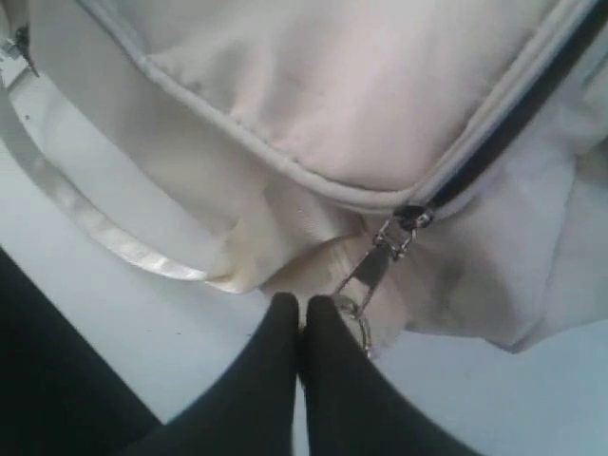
(1) What's the straight distance from the surface at column 337, row 332 over to the surface at column 120, row 263?
Solution: 27.7 centimeters
(2) whether the surface at column 337, row 332 is farther from the viewer than the surface at column 120, row 263
Solution: No
(3) The surface at column 441, row 410 from the surface at column 436, row 412, distance?
Solution: 0.3 centimeters
